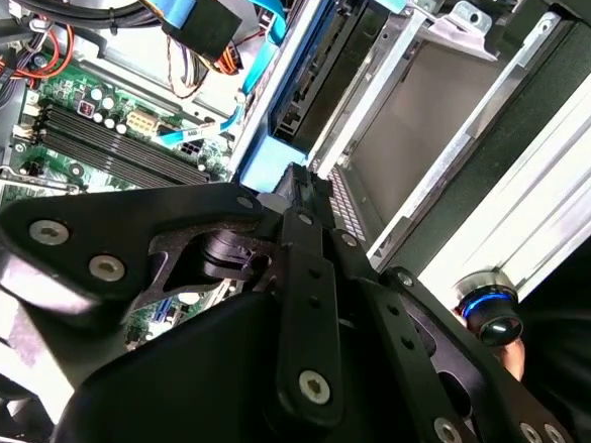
With pixel (505, 94) set to zero depth, pixel (2, 422) sits at 116 mm.
The 3D distance between pixel (330, 32) and pixel (505, 94) comes to 74 mm.
Depth-wise, of pixel (239, 3) and pixel (0, 243), the nearer is pixel (0, 243).
Of the two, pixel (330, 32) and pixel (435, 386), the one nearest the camera is pixel (435, 386).
The z-distance from the camera to pixel (430, 1) is 152 mm.
Taking depth into account, pixel (430, 1) and pixel (435, 386) are 140 mm apart.
